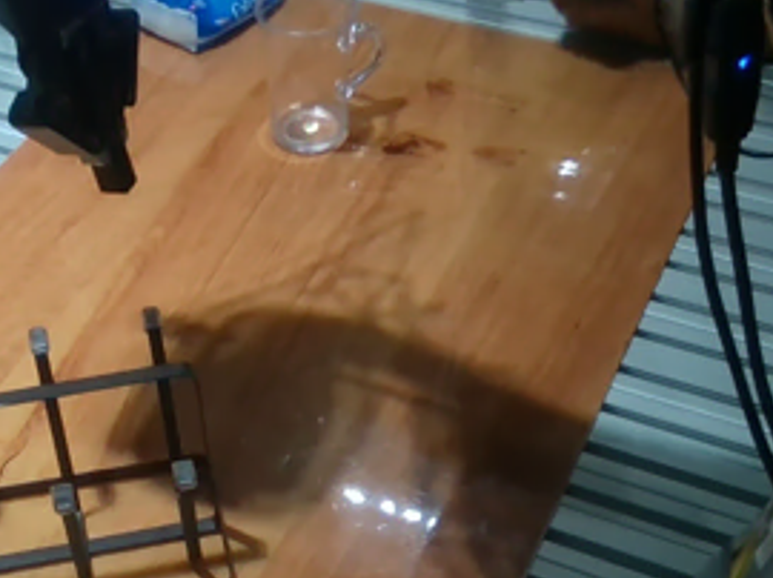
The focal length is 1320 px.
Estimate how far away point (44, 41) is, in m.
0.74
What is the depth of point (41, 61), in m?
0.74
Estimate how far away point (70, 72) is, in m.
0.76
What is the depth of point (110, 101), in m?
0.81
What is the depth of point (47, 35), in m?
0.74
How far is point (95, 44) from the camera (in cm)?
78.2
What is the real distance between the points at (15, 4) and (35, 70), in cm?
3.9
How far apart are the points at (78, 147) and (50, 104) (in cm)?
3.7
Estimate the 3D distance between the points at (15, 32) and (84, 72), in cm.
4.6
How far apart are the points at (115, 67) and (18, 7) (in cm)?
8.4
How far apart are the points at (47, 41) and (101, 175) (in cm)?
10.1
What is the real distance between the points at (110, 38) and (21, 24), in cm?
6.5
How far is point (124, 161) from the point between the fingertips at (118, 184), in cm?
1.7
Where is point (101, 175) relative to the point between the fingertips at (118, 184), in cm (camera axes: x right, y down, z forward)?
-0.8, 0.0, -2.5
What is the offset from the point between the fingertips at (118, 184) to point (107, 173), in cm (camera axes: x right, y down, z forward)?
-0.4, -0.2, -2.7
